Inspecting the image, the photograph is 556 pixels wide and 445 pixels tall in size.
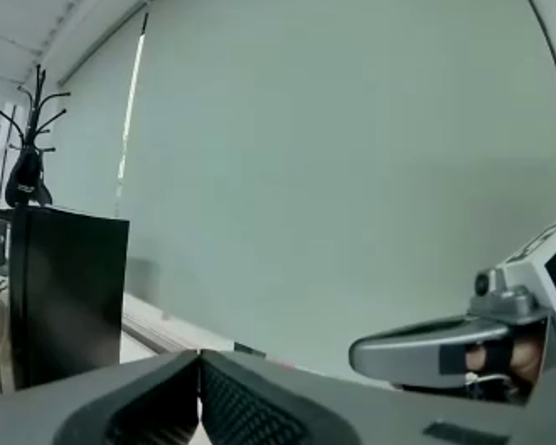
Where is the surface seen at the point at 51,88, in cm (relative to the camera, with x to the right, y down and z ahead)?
(-266.5, -175.5, 210.8)

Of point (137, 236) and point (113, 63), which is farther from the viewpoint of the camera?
point (113, 63)

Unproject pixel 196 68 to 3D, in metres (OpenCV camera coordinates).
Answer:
(-0.341, -0.725, 1.035)

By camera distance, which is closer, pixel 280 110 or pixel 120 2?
pixel 280 110

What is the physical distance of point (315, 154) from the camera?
77.3 centimetres

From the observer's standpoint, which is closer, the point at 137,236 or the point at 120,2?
the point at 137,236

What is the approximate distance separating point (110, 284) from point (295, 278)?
2.101 feet

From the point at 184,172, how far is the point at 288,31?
69.2cm

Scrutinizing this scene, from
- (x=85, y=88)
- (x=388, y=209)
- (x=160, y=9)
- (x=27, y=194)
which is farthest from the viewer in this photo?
(x=85, y=88)

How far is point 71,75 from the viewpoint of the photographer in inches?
78.38

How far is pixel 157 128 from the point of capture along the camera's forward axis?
3.677ft

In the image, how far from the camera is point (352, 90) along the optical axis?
0.736 meters

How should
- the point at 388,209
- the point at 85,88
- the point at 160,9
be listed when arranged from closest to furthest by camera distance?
1. the point at 388,209
2. the point at 160,9
3. the point at 85,88

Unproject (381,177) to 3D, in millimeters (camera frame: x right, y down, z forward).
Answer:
(279, -118, 691)

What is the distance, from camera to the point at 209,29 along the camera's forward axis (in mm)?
1024

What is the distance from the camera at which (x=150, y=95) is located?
1181 millimetres

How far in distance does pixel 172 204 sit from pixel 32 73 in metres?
3.534

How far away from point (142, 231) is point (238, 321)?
656 mm

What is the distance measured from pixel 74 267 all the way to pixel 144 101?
3.347ft

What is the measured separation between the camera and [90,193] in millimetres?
1404

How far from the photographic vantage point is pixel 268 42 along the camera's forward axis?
874 mm

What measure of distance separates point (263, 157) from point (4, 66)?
13.157ft

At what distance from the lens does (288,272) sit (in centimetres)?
77.3
